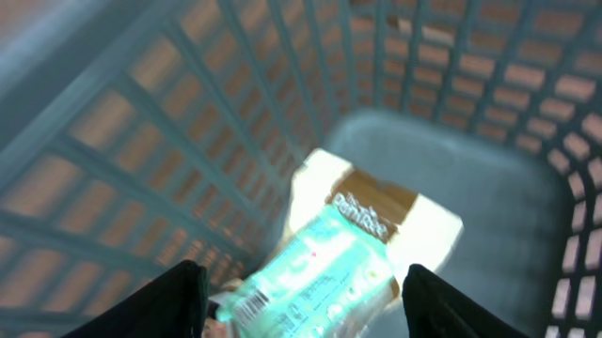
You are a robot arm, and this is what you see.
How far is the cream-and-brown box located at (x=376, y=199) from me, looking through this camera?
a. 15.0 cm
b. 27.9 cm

b. 27.9 cm

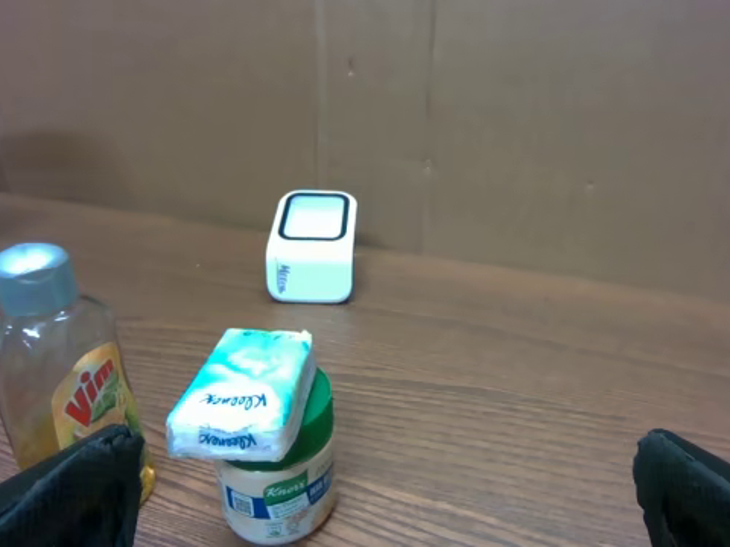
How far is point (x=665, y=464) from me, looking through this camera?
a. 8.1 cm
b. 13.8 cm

a. 8.1 cm

